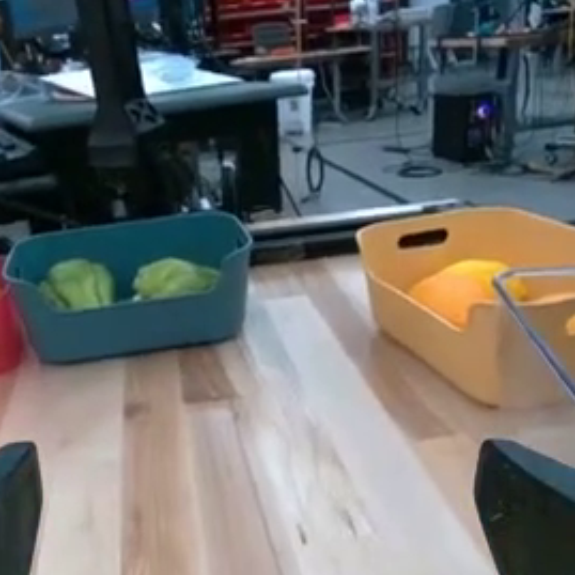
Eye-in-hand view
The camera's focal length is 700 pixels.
Horizontal direction for moving the green vegetable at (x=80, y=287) to the orange basket at (x=482, y=353)? (left/right)
right
To end up at the teal basket at (x=131, y=328), should the orange basket at (x=482, y=353) be nudged left or right?
left
Is the teal basket at (x=131, y=328) narrower than a width of 0.3 m? Answer yes or no.
Yes.
